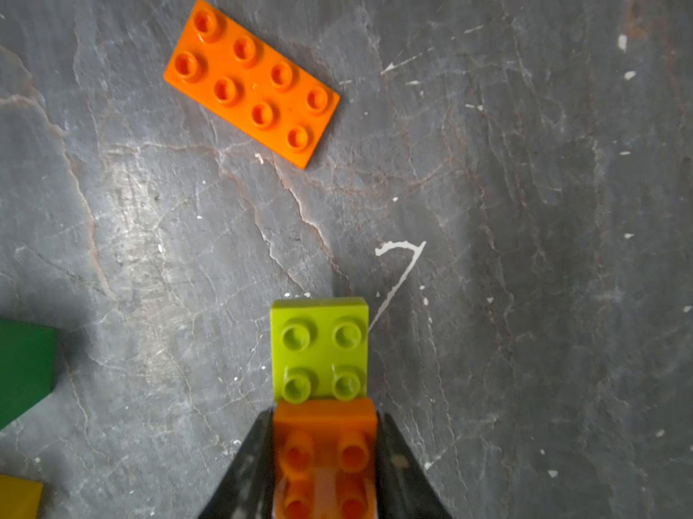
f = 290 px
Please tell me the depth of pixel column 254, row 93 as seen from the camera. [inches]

4.5 in

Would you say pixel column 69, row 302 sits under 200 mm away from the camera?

yes

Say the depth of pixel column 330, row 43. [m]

0.124 m

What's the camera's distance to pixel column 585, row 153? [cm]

14.8 cm

